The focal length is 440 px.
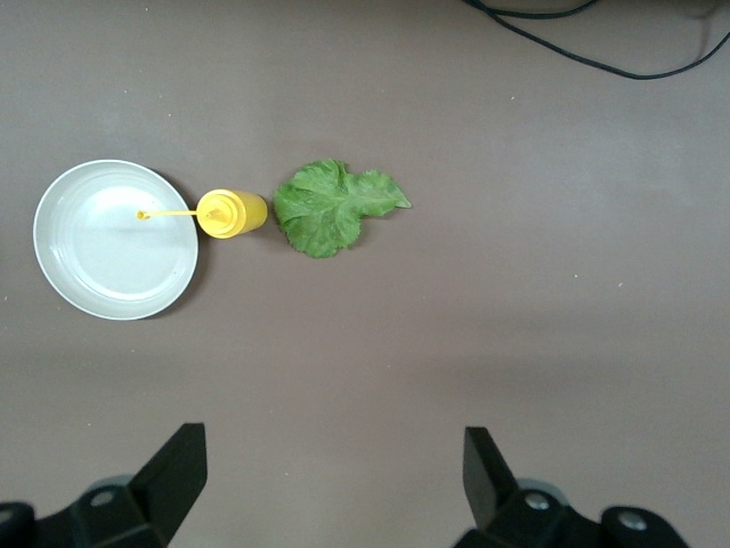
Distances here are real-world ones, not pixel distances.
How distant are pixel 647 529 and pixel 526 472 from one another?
0.617 metres

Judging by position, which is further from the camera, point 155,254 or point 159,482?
point 155,254

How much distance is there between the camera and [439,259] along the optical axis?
0.587m

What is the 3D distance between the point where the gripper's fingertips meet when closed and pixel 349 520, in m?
0.559

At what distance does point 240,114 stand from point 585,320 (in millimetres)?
533

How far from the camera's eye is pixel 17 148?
1.782 ft

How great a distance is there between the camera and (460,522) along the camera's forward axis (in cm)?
64.6

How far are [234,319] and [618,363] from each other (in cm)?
53.7

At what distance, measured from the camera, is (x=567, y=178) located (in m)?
0.577

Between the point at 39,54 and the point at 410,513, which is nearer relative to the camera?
the point at 39,54

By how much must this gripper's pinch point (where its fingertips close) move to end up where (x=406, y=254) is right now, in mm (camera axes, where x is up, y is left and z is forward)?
(89, -62, 420)

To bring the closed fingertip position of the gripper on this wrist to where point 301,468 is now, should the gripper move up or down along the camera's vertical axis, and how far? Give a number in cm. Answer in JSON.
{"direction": "down", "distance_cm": 21.3}

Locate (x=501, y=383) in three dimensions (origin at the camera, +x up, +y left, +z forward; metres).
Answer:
(-0.150, -0.187, 0.616)

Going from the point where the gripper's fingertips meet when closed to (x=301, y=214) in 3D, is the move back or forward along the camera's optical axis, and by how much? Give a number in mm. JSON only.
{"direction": "forward", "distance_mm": 387}

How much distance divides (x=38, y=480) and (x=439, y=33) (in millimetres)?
803

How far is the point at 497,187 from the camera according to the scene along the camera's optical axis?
57.5 cm

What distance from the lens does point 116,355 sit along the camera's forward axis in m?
0.588

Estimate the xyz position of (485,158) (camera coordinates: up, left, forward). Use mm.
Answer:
(152, -152, 569)

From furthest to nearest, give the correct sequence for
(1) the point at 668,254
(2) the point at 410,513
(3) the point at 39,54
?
(2) the point at 410,513 > (1) the point at 668,254 > (3) the point at 39,54

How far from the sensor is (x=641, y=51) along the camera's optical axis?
21.92 inches

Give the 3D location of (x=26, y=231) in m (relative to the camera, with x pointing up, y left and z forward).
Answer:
(0.057, 0.436, 0.558)

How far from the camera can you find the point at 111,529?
0.094 m

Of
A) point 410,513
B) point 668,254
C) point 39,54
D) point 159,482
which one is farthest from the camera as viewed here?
point 410,513

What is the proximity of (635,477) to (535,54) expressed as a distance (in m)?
0.614

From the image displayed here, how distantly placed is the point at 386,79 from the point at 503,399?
456mm

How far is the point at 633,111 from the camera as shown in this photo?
568 mm

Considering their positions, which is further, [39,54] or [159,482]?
[39,54]
